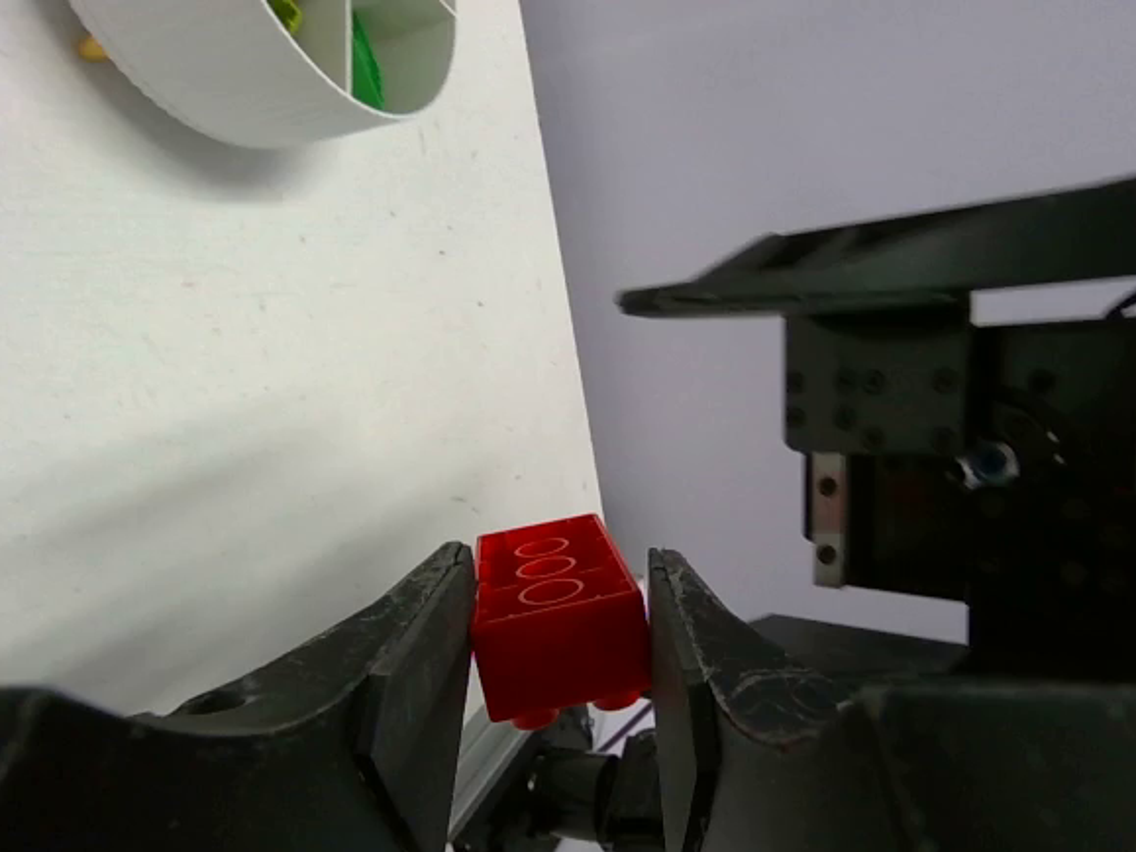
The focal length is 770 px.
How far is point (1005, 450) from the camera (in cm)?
19.3
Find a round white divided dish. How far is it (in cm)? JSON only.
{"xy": [218, 63], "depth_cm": 26.8}
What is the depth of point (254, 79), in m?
0.272
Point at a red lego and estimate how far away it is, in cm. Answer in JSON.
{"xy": [558, 637], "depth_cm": 13.3}
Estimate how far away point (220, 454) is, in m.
0.338
